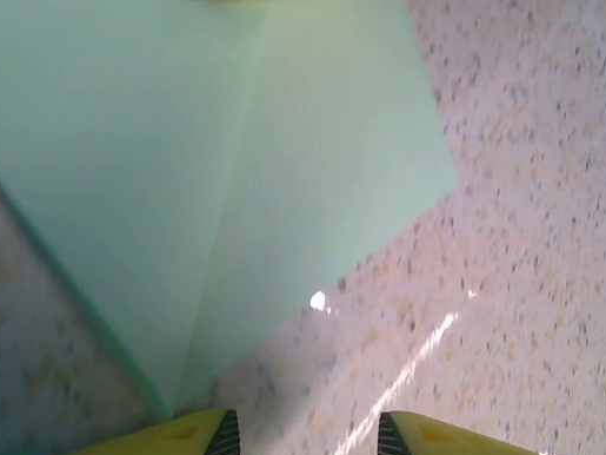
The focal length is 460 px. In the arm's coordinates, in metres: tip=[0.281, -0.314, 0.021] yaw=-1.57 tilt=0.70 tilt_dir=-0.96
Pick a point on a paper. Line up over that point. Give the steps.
Paper: at (220, 134)
Spot straight below the gripper: (280, 413)
Error right in the picture ≈ -0.014 m
Error up in the picture ≈ 0.059 m
Picture right, in the arm's axes = (cos(yaw), sin(yaw)) = (cos(-1.57), sin(-1.57)) = (0.001, -1.000)
Picture up, in the arm's axes = (-sin(yaw), cos(yaw)) = (1.000, 0.001)
Move = error right × picture right + error up × picture up = -0.014 × (0.001, -1.000) + 0.059 × (1.000, 0.001) = (0.059, 0.014) m
Goal = tip + move = (0.281, -0.314) + (0.059, 0.014) = (0.340, -0.300) m
Distance to move = √(0.059² + 0.014²) = 0.061 m
Already lined up (within 0.02 m)? 0.061 ≥ 0.02, so no
